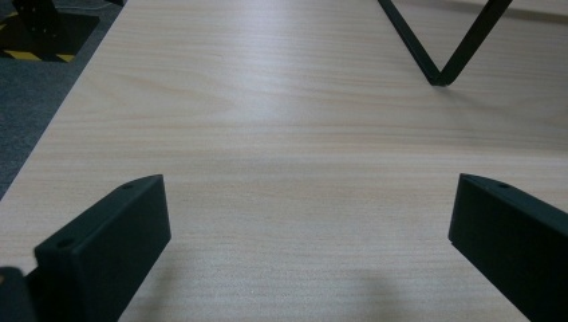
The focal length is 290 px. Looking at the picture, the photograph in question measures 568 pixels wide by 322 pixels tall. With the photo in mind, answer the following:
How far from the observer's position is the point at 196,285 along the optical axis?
13.7 centimetres

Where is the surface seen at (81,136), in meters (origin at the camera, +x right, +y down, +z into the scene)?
(-0.128, -0.016, 0.182)

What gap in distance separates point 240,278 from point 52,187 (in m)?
0.114

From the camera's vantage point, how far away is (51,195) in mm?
154

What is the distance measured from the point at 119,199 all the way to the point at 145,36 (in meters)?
0.237

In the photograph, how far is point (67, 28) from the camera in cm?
117.8

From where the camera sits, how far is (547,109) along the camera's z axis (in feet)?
0.958

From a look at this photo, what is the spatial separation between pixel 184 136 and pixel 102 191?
2.30 inches

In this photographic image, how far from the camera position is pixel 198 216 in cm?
16.0

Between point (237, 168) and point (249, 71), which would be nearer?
point (237, 168)

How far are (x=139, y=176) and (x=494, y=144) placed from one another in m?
0.271

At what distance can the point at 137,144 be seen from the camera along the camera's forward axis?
18.5cm

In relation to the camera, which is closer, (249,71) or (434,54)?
(249,71)

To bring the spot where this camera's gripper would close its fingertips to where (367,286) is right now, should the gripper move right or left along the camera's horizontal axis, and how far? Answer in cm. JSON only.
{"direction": "right", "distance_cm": 3.4}

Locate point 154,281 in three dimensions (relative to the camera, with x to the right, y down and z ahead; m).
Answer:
(-0.061, 0.056, 0.136)

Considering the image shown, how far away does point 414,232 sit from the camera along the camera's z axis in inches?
6.85

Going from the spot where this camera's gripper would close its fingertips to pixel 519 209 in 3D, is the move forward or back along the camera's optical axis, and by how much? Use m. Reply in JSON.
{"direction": "back", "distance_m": 0.040}

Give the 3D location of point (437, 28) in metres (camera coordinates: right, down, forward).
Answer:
(0.201, -0.174, 0.378)

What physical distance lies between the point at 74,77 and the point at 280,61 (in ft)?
3.525

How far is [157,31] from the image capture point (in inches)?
10.63

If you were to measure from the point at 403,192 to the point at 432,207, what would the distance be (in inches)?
0.77

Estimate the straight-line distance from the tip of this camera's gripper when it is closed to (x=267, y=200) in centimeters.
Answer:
6.4

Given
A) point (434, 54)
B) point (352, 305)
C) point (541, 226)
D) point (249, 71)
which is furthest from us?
point (434, 54)

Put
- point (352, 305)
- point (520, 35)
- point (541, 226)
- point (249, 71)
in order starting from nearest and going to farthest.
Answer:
point (541, 226) < point (352, 305) < point (249, 71) < point (520, 35)

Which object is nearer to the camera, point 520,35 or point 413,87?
point 413,87

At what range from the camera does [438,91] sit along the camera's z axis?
0.913 feet

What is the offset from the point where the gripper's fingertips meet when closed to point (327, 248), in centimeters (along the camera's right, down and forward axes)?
(1.4, 4.0, 4.5)
